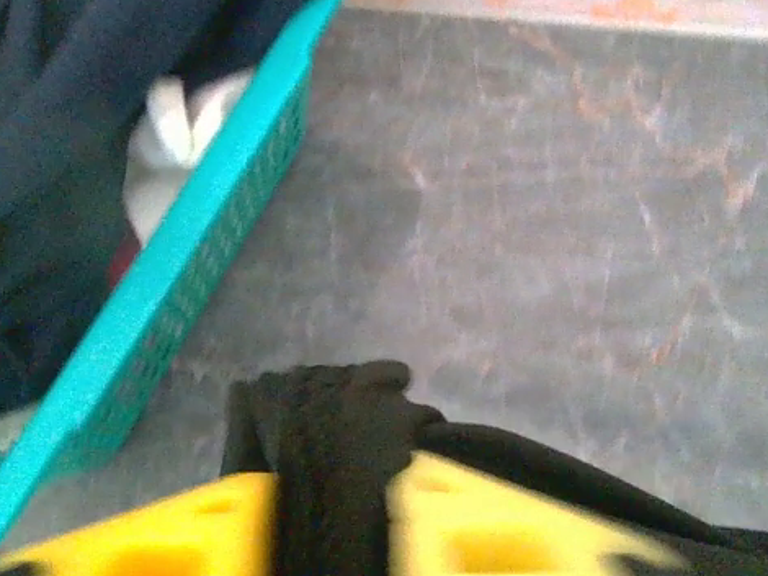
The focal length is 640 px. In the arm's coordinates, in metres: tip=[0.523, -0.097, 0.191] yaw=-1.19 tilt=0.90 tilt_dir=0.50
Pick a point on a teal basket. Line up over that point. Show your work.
Teal basket: pixel (219, 207)
Spot straight below the gripper: (325, 486)
Error right in the picture ≈ -0.044 m
Error up in the picture ≈ 0.090 m
Picture right, in the arm's axes = (cos(yaw), sin(yaw)) = (cos(-1.19), sin(-1.19)) = (0.372, -0.928)
Picture up, in the arm's axes = (-sin(yaw), cos(yaw)) = (0.928, 0.372)
Move = error right × picture right + error up × picture up = -0.044 × (0.372, -0.928) + 0.090 × (0.928, 0.372) = (0.067, 0.074) m
Goal = tip + move = (0.523, -0.097) + (0.067, 0.074) = (0.590, -0.023) m
Length of the move = √(0.067² + 0.074²) = 0.100 m
Lined up already (within 0.02 m)? 0.100 ≥ 0.02, so no
